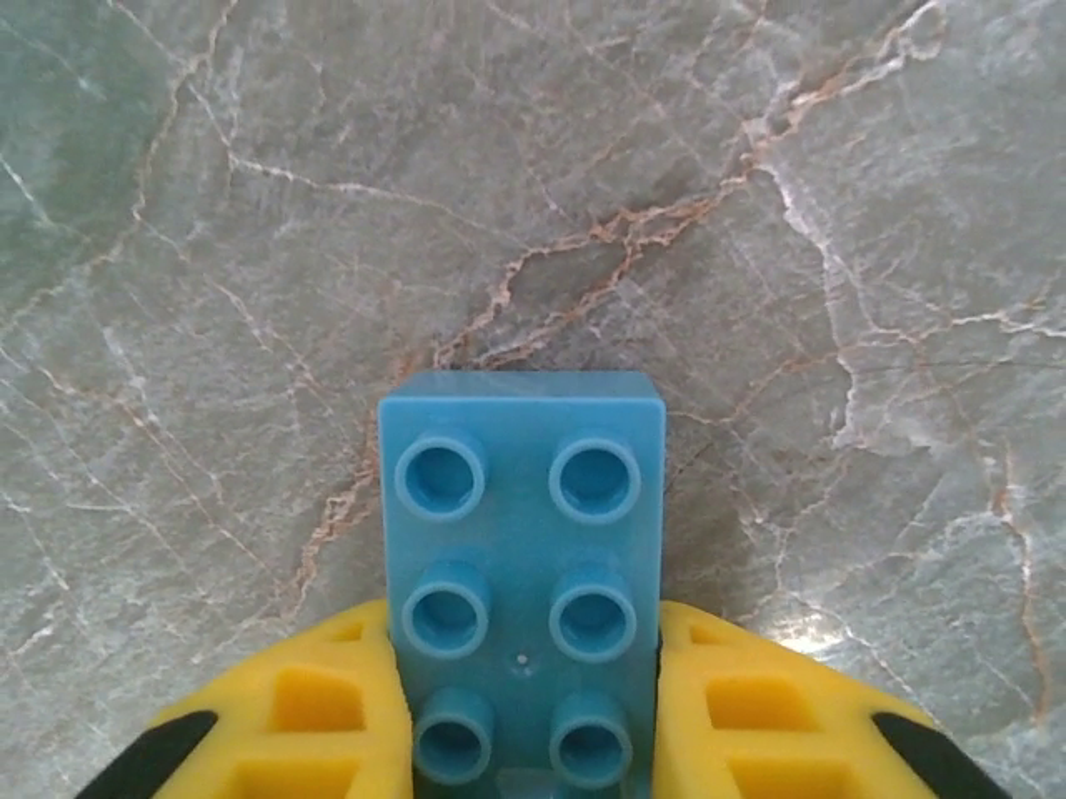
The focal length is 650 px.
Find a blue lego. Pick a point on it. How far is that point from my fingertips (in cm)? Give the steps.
Where the fingertips would meet: pixel (542, 638), depth ≈ 9.3 cm
Blue lego: pixel (523, 475), depth ≈ 7.2 cm
Ahead = object depth − fingertip depth = 7.2 − 9.3 = -2.1 cm
Right of the fingertips ≈ -0.2 cm
Down from the fingertips ≈ -2.6 cm
Distance = √(ahead² + right² + down²) = √((-2.1)² + (-0.2)² + (-2.6)²) = 3.3 cm
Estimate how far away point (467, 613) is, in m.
0.08
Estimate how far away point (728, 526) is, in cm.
9.4
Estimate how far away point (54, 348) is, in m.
0.10
